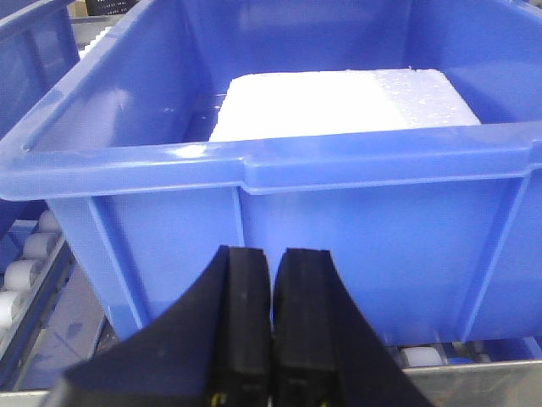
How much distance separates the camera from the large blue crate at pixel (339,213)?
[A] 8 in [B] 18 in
A
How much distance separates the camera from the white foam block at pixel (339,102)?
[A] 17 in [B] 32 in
A
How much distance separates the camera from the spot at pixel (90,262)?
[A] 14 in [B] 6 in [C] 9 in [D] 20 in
C
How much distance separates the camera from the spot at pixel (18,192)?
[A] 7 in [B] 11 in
A
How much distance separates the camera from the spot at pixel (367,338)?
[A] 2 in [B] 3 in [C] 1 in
B
